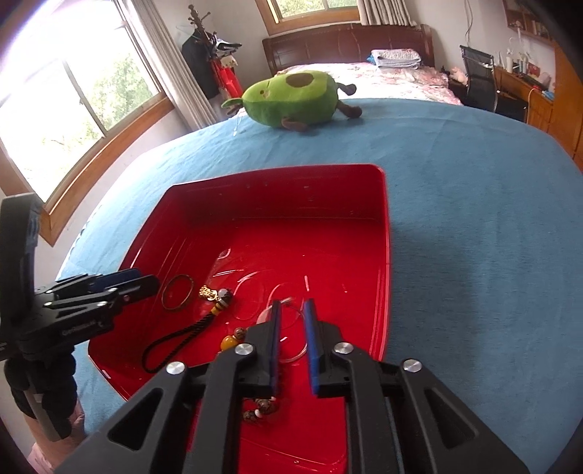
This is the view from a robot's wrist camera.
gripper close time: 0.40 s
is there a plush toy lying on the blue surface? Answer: yes, a green one near the back.
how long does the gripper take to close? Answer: the gripper takes 0.40 s to close.
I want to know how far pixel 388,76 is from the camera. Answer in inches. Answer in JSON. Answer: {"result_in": 51.4}
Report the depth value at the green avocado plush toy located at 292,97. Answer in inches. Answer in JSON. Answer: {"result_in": 12.5}
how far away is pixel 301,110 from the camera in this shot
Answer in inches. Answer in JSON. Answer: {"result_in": 12.9}
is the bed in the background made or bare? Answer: it's made, with a patterned cover and a pillow on it.
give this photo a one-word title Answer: trinkets
